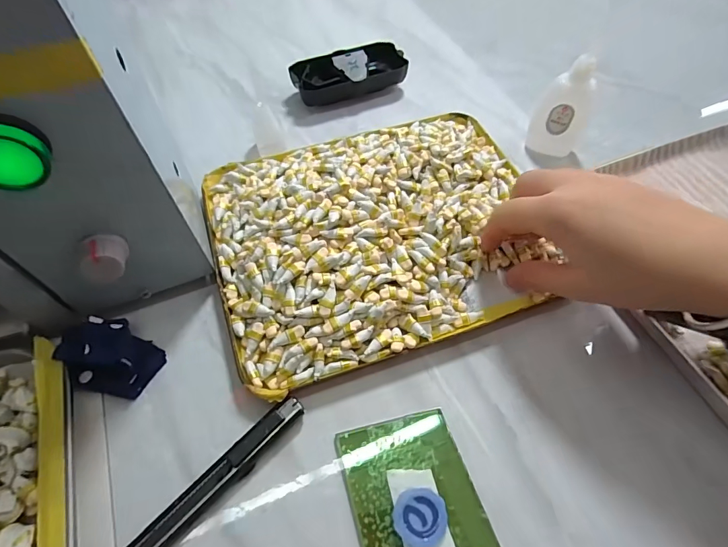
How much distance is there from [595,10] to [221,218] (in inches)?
20.08

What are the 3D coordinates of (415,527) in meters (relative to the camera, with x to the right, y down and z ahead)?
(0.026, 0.130, 0.207)

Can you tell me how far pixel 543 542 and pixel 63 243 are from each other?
29.9 cm

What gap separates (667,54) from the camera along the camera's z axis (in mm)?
434

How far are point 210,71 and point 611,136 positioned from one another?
404 millimetres

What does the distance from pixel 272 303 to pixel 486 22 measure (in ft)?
1.45

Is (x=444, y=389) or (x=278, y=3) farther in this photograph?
(x=278, y=3)

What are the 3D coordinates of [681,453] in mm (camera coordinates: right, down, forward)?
(183, 104, 231)

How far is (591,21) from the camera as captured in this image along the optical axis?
18.77 inches

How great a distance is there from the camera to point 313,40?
466 mm

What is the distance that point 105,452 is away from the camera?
0.769ft

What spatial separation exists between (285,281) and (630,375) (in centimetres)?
22.8

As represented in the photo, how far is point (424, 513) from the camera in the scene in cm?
21.0

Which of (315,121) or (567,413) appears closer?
(567,413)

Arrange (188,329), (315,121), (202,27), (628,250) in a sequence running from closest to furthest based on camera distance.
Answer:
1. (628,250)
2. (188,329)
3. (315,121)
4. (202,27)

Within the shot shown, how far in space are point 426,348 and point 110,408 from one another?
198mm

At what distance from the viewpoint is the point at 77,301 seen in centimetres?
25.2

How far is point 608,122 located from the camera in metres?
0.39

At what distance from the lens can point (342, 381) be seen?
25.4 cm

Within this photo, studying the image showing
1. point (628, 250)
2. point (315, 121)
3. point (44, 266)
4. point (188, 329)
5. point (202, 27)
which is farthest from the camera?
point (202, 27)

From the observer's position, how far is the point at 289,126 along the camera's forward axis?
1.261 ft

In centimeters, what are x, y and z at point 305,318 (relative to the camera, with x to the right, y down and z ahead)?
(-3.7, 2.8, 25.4)
